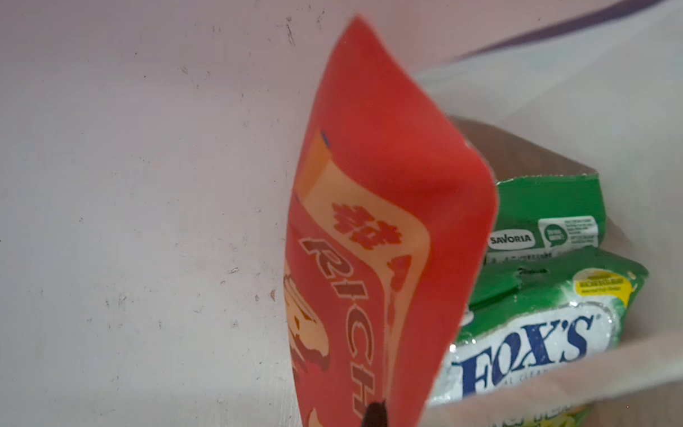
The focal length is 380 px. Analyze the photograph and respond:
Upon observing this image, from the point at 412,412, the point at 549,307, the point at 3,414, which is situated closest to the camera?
the point at 412,412

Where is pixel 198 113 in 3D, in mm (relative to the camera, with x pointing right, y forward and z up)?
(-110, 310, 73)

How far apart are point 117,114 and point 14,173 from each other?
0.080 meters

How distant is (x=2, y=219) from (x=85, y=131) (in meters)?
0.081

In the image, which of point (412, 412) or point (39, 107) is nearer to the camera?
point (412, 412)

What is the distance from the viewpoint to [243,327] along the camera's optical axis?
0.306m

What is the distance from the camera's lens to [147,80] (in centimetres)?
30.9

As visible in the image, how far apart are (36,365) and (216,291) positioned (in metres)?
0.130

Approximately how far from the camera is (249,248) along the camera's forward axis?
0.308 meters

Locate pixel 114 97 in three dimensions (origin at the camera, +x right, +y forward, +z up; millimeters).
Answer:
(-170, 307, 82)

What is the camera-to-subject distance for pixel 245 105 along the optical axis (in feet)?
1.023

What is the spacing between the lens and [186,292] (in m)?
0.305

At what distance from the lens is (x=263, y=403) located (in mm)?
305

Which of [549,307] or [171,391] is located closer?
[549,307]

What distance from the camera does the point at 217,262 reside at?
0.306m

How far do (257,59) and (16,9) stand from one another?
173 mm

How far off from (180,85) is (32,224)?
141 mm

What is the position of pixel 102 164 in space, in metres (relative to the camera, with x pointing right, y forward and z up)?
(-0.177, 0.304, 0.035)

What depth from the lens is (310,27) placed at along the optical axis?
1.040 ft

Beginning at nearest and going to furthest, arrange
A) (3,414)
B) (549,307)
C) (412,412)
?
(412,412) < (549,307) < (3,414)

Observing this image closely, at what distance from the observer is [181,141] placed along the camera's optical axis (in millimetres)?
308

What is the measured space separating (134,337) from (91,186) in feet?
0.360
